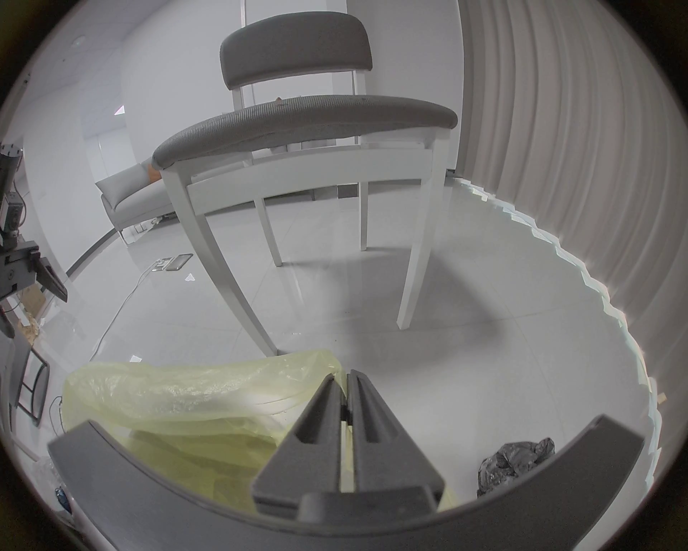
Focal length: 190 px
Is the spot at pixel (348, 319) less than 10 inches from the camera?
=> No.
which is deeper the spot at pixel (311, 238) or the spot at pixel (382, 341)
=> The spot at pixel (311, 238).
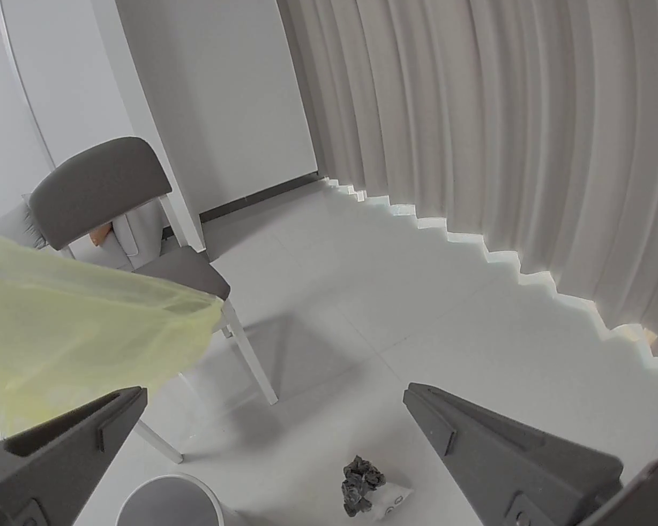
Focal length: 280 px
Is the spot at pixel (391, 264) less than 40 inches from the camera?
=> No.
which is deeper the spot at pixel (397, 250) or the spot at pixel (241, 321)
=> The spot at pixel (397, 250).
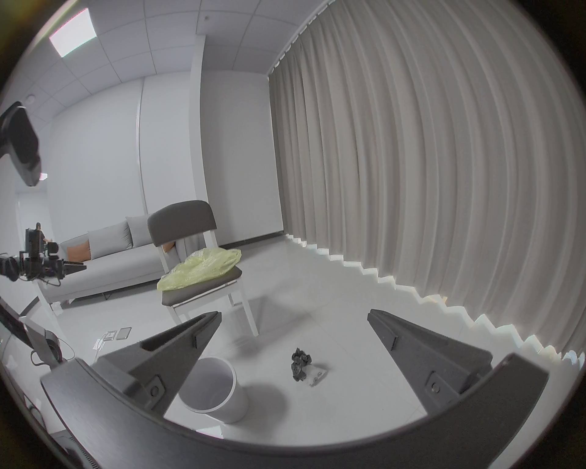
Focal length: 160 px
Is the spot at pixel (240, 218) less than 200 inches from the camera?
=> Yes.
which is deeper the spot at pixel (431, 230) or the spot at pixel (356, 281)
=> The spot at pixel (356, 281).
